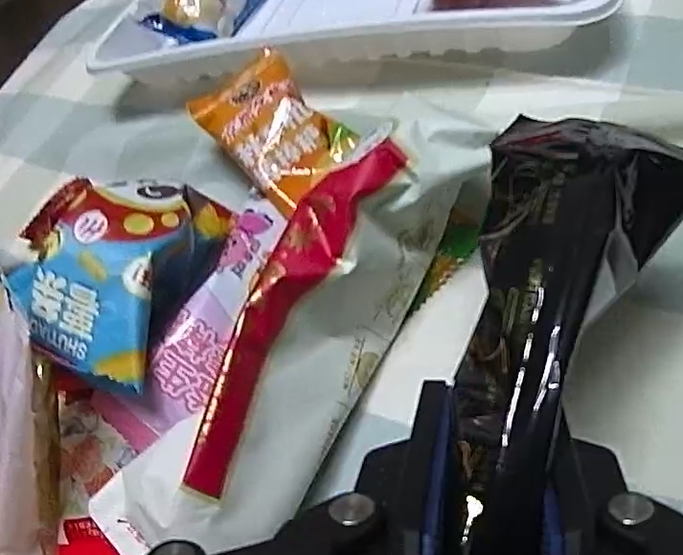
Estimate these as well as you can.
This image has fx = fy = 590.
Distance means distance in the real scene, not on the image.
Give an estimate of the distance between pixel (36, 32) and pixel (254, 474). Roughly is fine.
Approx. 2449 millimetres.
Say the depth of pixel (36, 32). Roughly is fine.
Approx. 1999 millimetres.
How far does pixel (128, 367) lie from the point of view of this shot? Roughly is fine.
Approx. 165 millimetres.
From where this photo was taken, how far away is pixel (254, 474)? Roughly is fine.
Approx. 142 millimetres.
Tell me how far into the scene pixel (428, 57) sits, measured from the camera. Roughly is fine.
Approx. 246 millimetres.
Estimate depth: pixel (655, 328). Roughly is fine.
Approx. 146 millimetres.
Quick one: depth of pixel (483, 544)? Roughly is fine.
Approx. 84 millimetres.
what depth is pixel (32, 437) at
Roughly is fine.
Approx. 154 millimetres.
